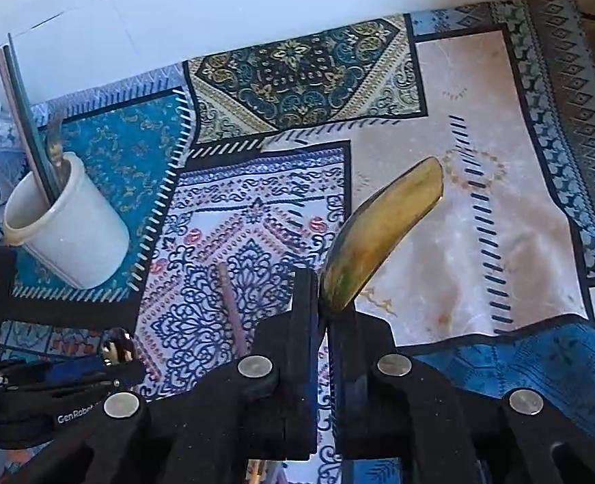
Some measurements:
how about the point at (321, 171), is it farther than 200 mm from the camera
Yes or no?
yes

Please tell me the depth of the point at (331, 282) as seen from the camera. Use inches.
about 4.2 in

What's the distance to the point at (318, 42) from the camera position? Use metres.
about 0.374 m

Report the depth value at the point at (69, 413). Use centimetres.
about 17.5 cm

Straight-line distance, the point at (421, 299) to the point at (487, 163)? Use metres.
about 0.133 m

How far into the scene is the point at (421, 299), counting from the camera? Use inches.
about 10.5 in

